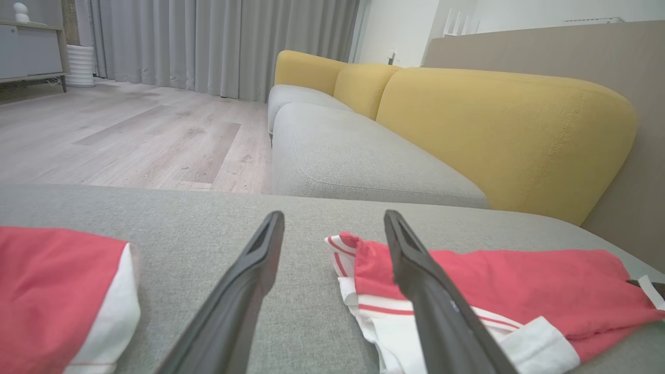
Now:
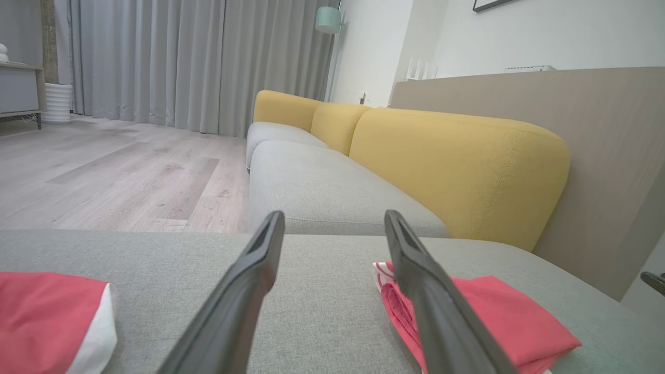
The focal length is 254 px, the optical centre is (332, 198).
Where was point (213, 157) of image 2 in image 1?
[235, 122]
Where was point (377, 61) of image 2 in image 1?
[410, 14]
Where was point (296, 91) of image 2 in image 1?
[319, 51]
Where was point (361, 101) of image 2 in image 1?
[390, 61]
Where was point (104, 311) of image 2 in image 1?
[124, 277]
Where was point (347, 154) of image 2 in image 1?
[373, 118]
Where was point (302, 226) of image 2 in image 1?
[333, 191]
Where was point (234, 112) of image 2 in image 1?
[254, 75]
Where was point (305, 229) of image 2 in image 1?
[337, 194]
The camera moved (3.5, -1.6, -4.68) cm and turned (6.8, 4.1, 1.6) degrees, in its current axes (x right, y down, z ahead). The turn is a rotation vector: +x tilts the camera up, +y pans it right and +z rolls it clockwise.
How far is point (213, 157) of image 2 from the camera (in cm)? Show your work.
In image 1: (235, 122)
Lens distortion: small
Corrected for the turn = (235, 122) rotated by (-6.8, -4.1, -1.6) degrees = (215, 155)
Shift in x = 215 - 213 = 2 px, too small to triangulate
Depth ≈ 219.3 cm
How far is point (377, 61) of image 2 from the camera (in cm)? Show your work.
In image 1: (410, 14)
Lens distortion: small
Corrected for the turn = (410, 14) rotated by (-6.8, -4.1, -1.6) degrees = (381, 58)
Shift in x = 381 - 377 = 4 px, too small to triangulate
Depth ≈ 210.2 cm
